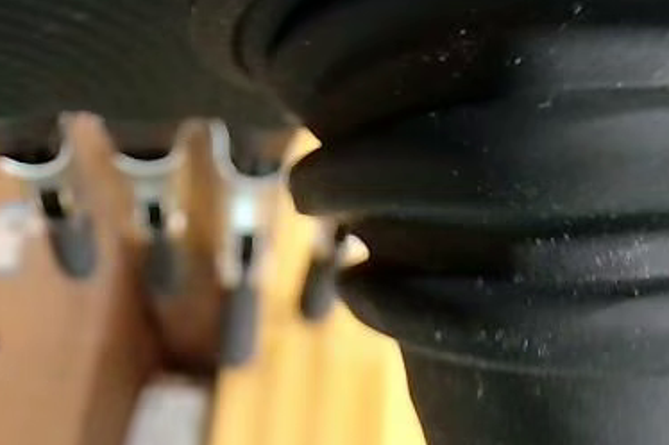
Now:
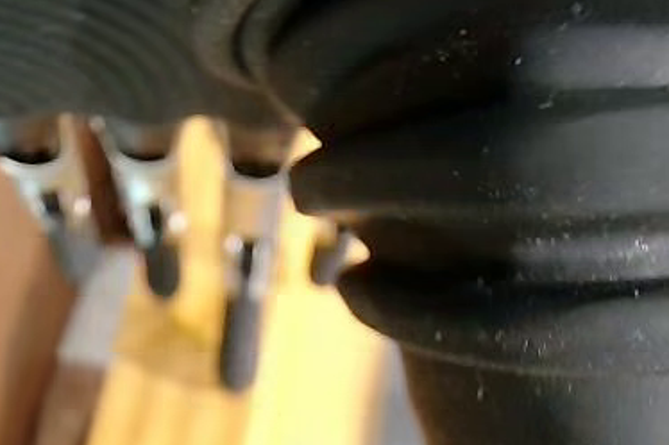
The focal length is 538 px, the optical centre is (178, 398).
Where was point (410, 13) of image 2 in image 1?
on the gripper
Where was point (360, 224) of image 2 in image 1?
on the gripper
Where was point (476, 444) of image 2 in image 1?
on the gripper
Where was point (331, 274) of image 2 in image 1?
on the gripper
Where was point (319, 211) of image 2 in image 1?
on the gripper
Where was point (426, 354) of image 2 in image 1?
on the gripper
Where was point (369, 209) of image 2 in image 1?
on the gripper
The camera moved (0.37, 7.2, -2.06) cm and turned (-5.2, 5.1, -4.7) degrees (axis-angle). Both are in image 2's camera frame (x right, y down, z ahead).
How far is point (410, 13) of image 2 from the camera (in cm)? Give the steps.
In image 1: it moves with the camera, so can't triangulate
Estimated depth ≈ 5.0 cm
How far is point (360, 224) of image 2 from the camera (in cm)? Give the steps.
In image 1: it moves with the camera, so can't triangulate
Estimated depth ≈ 6.8 cm
